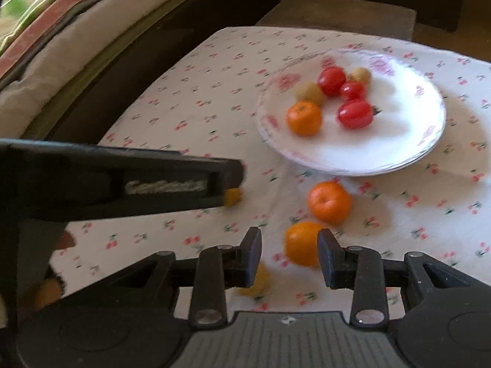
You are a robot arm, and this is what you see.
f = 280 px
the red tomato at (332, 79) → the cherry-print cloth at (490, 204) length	0.204 m.
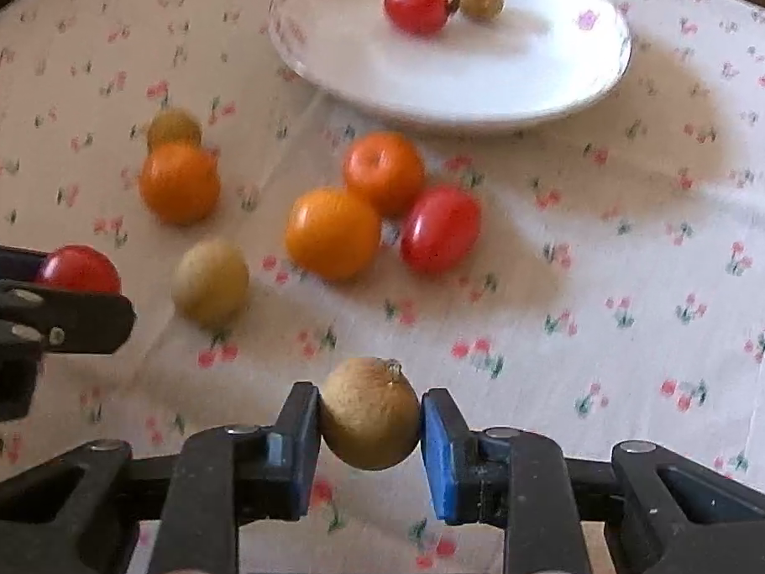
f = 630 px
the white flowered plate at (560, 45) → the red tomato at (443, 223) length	0.158 m.
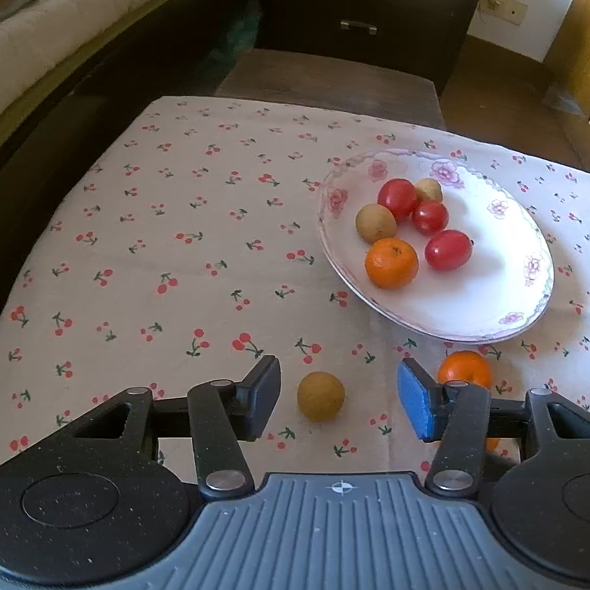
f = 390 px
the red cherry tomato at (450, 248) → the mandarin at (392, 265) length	0.051 m.
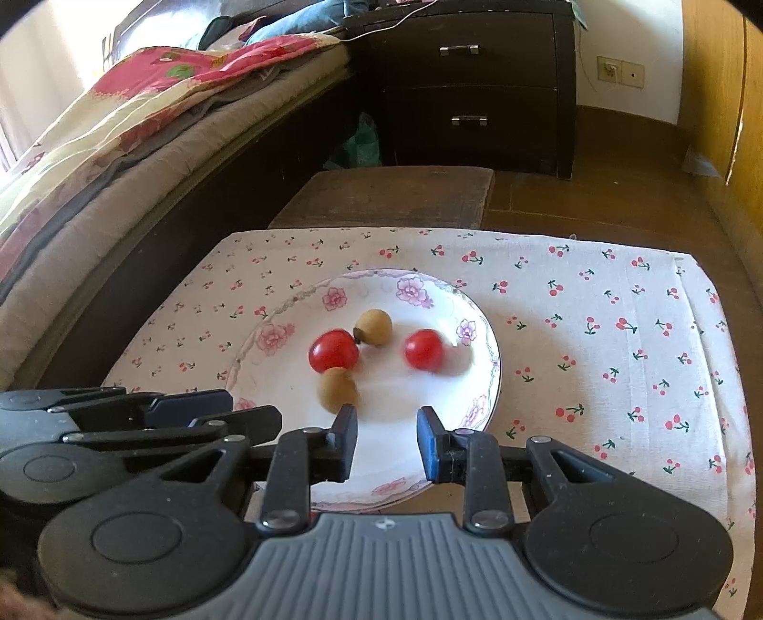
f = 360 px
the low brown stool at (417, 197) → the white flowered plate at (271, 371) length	0.275 m.
